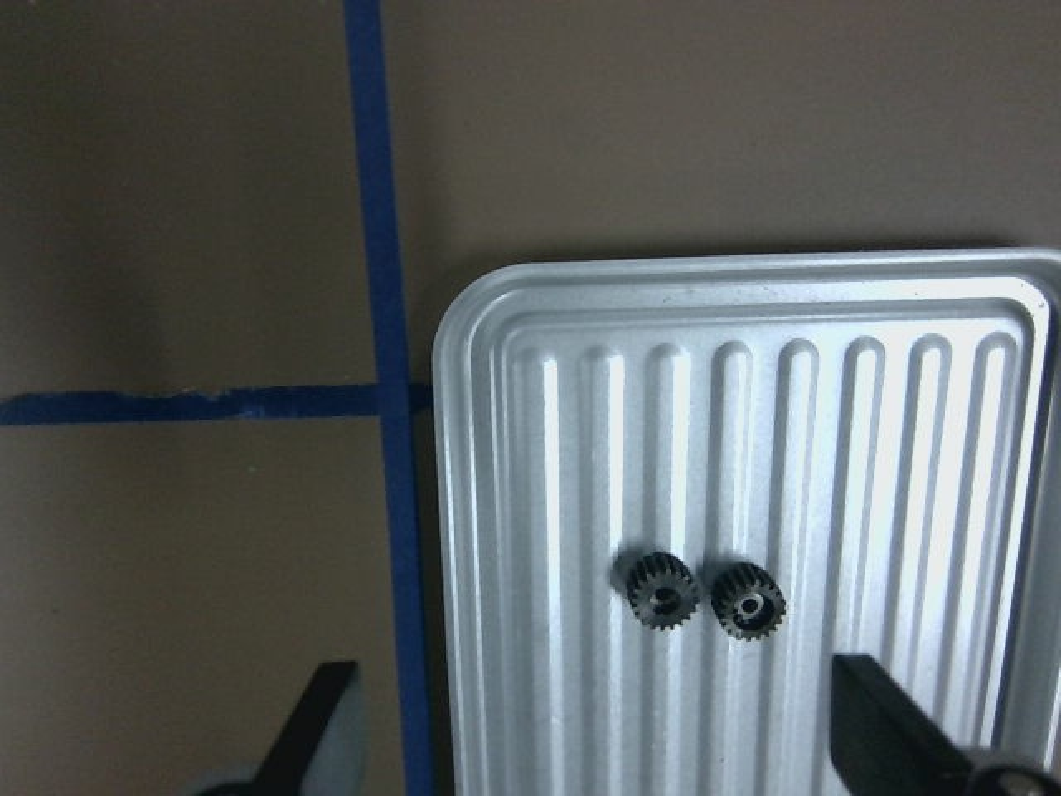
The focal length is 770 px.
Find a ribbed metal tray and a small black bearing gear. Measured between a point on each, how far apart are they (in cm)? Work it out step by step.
Ribbed metal tray: pixel (823, 418), depth: about 24.6 cm
Small black bearing gear: pixel (660, 584), depth: about 24.5 cm
Offset across the image: about 7.4 cm
Depth offset = 24.6 - 24.5 = 0.1 cm
Distance = sqrt(offset across the image^2 + depth offset^2) = sqrt(7.4^2 + 0.1^2) = 7.4 cm
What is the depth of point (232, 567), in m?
0.254
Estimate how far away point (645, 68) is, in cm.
22.0
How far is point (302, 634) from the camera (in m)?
0.261
